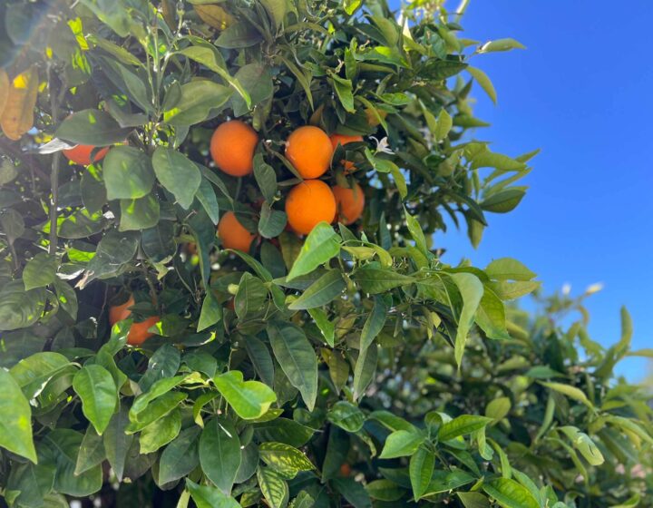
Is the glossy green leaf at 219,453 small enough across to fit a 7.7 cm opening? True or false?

True

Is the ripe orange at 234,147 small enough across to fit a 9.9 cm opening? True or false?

True

